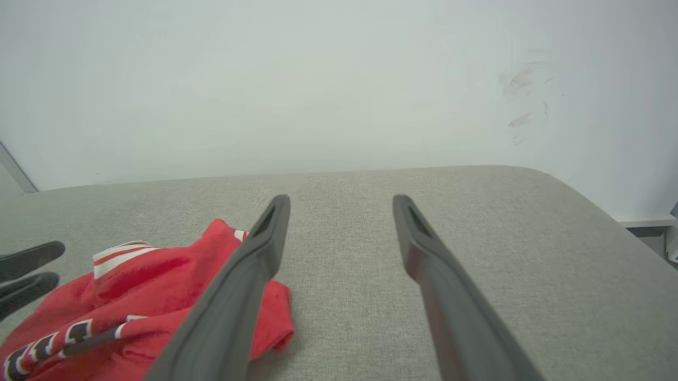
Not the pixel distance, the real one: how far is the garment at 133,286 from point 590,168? 89.6 centimeters.
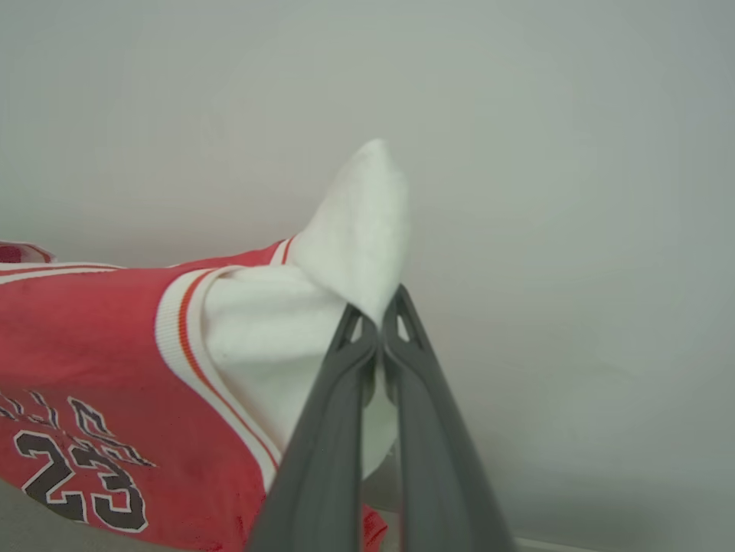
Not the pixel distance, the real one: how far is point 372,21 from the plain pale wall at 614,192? 18.8 centimeters.
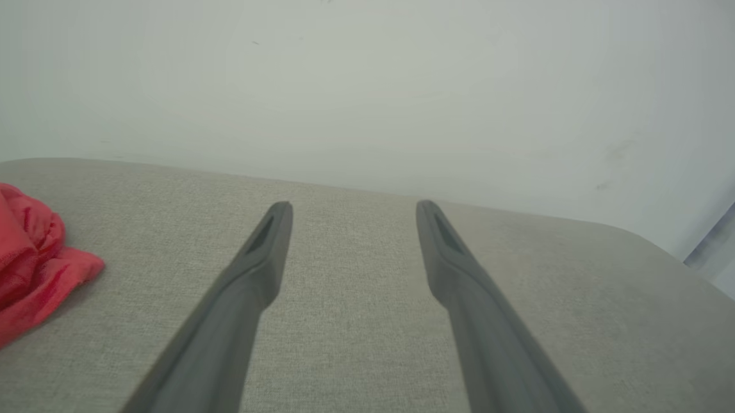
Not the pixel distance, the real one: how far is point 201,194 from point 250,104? 26.0 centimeters.
